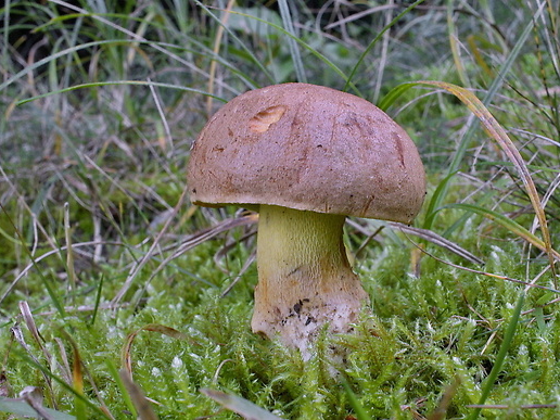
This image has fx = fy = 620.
The estimated width of the mushroom is 8.5 centimetres.
Of the mushroom and the mushroom stem at (303,277), the camera is closer to the mushroom.
The dry brown grass blade at (506,148) is roughly 0.4 centimetres across.
